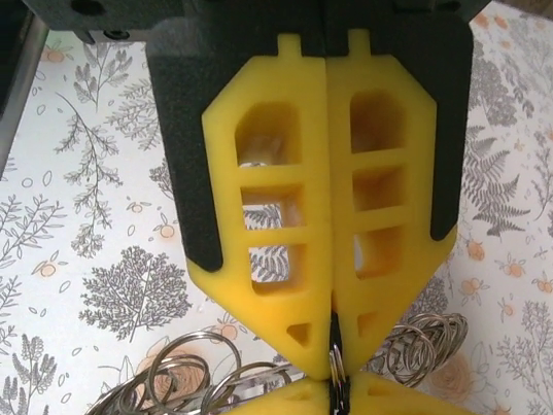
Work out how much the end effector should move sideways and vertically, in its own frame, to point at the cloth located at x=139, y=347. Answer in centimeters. left 11.6 centimeters, then down 8.9 centimeters
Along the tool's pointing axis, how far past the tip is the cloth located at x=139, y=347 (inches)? 4.8 inches
